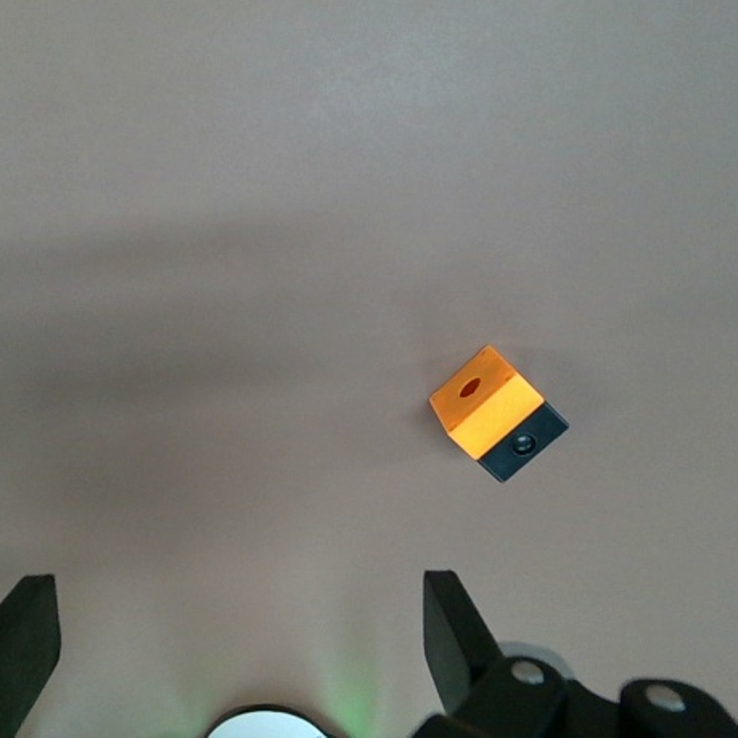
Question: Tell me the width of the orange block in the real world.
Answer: 69 millimetres.

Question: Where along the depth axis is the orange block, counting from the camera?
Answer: 471 millimetres.

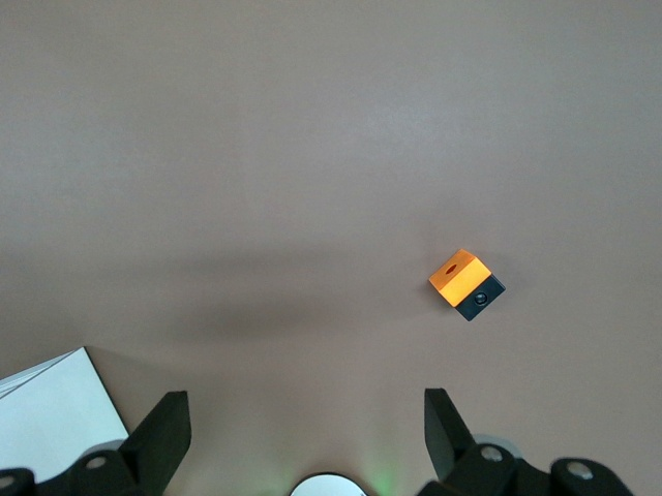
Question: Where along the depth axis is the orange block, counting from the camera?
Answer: 554 millimetres.

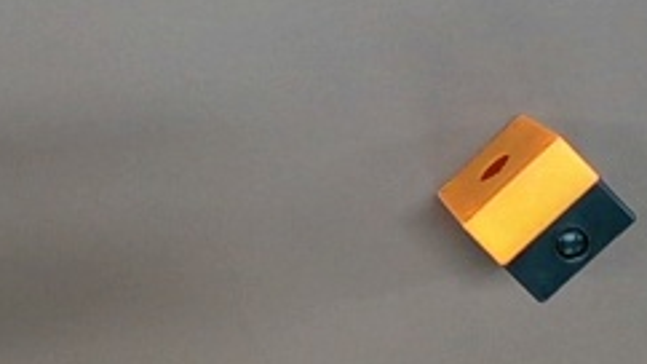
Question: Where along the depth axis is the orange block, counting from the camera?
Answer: 553 millimetres.

